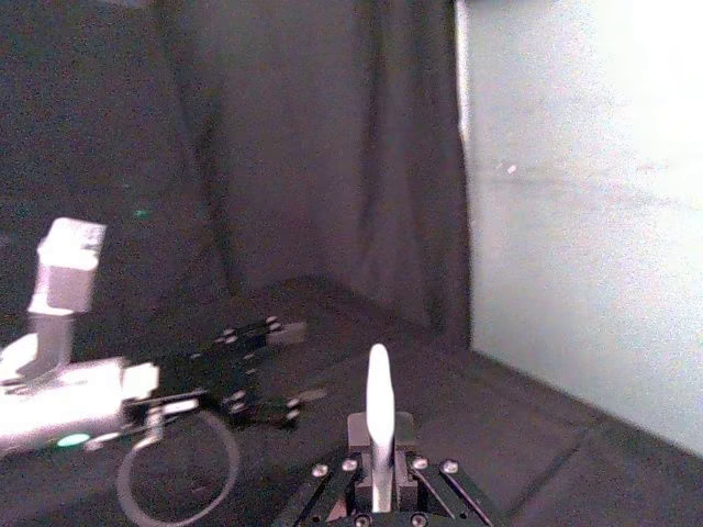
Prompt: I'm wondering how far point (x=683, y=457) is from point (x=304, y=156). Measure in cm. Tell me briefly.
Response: Straight-line distance, point (x=304, y=156) to point (x=683, y=457): 66.9 cm.

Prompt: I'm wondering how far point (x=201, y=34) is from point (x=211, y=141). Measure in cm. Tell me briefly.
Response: Straight-line distance, point (x=211, y=141) to point (x=201, y=34): 16.0 cm.

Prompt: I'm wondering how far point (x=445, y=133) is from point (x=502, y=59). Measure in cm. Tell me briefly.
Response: Straight-line distance, point (x=502, y=59) to point (x=445, y=133): 15.1 cm.

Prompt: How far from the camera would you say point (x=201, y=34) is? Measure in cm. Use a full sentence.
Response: Looking through the camera, point (x=201, y=34) is about 66.3 cm away.

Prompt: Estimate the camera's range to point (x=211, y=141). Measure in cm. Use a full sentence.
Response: The camera is separated from point (x=211, y=141) by 72.0 cm.

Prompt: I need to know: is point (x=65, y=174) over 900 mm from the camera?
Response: no

